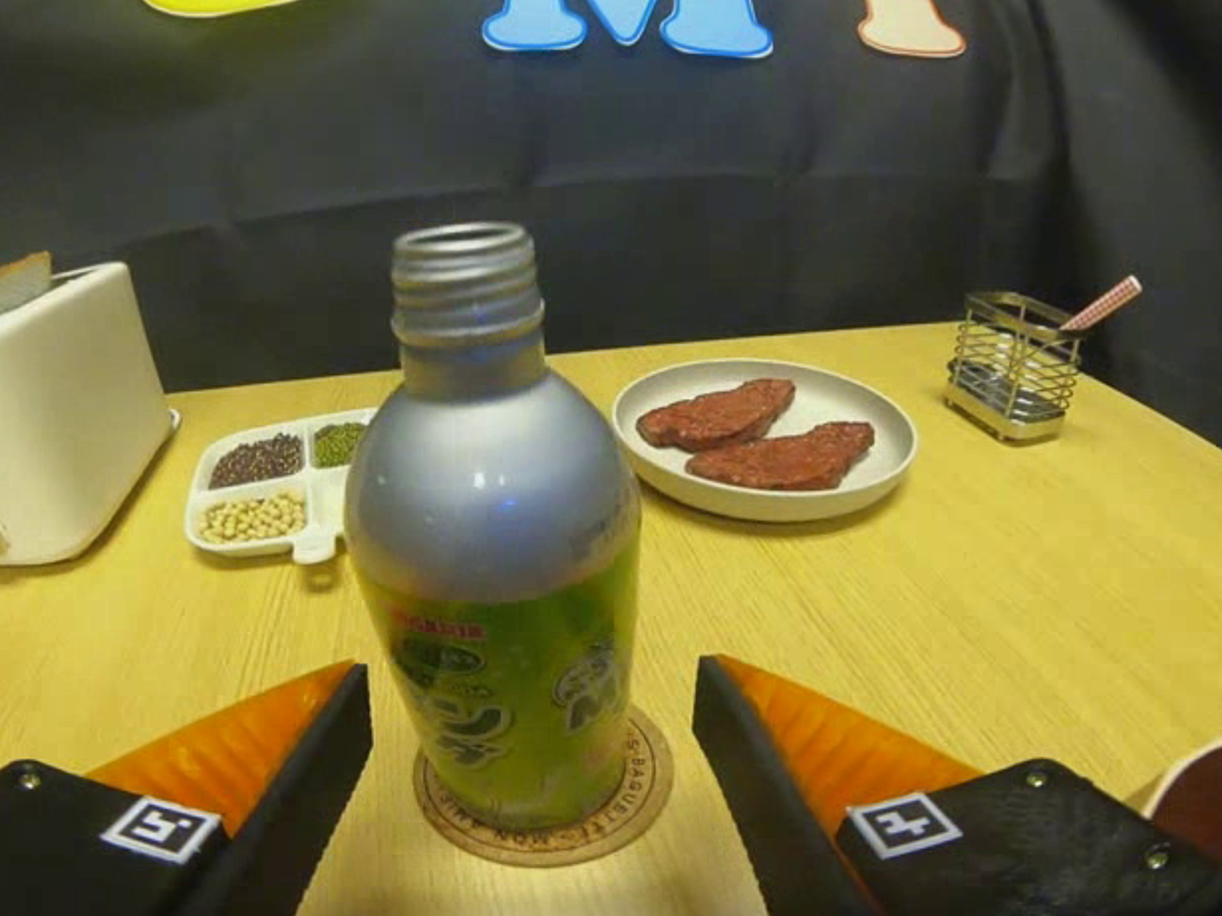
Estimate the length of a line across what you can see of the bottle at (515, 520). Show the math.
True size ≈ 5.4 cm
Edge pixels: (359, 572), (635, 481)
Apparent size = √((635 - 359)² + (572 - 481)²) = 291 px
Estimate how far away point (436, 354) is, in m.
0.107
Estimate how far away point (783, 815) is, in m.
0.081
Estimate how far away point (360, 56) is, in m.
0.534
